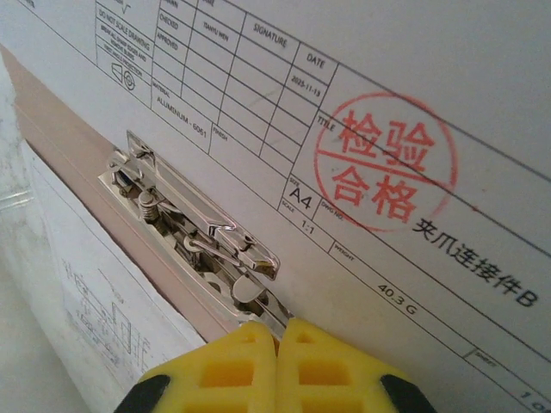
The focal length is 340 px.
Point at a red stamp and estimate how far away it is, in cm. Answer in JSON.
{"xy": [385, 163], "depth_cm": 5.9}
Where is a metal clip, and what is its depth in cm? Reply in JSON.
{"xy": [226, 262], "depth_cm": 10.6}
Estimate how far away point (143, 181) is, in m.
0.122
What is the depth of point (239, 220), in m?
0.091
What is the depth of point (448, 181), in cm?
5.3
